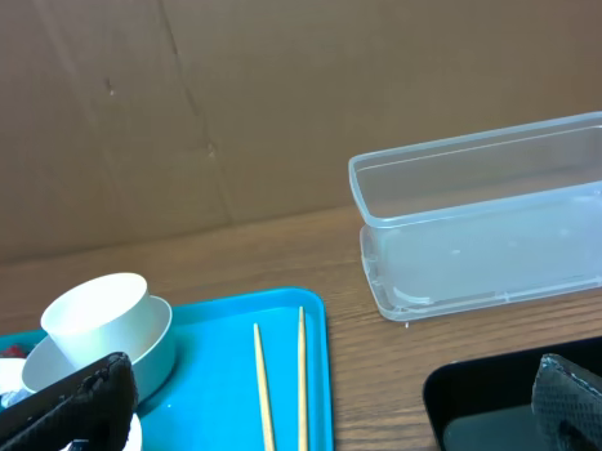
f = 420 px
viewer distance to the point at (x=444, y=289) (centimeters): 37
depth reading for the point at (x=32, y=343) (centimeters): 45
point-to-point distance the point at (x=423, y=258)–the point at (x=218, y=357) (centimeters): 20
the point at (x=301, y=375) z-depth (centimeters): 33
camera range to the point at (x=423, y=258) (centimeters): 35
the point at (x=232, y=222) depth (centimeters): 66
